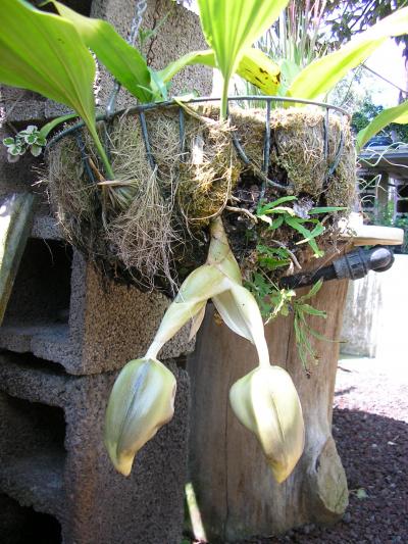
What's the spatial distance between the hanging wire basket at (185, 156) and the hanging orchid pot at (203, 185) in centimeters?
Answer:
3.4 centimetres
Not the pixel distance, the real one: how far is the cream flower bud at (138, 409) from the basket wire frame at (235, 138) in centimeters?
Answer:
26.8 centimetres
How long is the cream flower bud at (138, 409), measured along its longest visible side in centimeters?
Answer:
9.7 centimetres
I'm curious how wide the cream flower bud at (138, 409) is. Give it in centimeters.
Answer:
5.3 centimetres
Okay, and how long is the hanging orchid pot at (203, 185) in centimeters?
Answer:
29.1 centimetres
